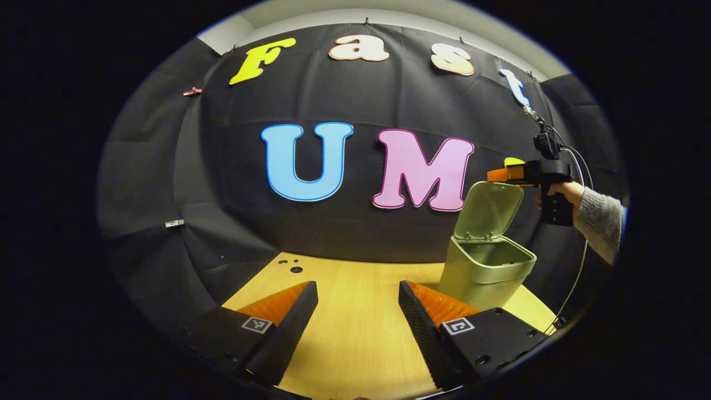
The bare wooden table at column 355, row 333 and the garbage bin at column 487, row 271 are 36.4cm apart.
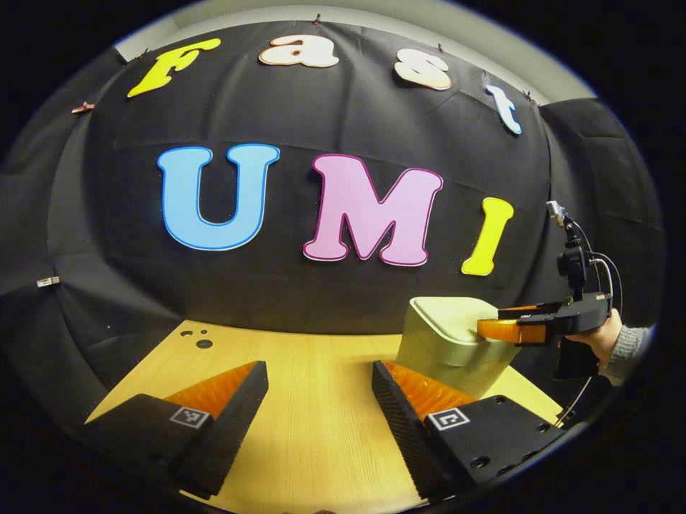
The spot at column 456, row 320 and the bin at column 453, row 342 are 7.4cm apart.
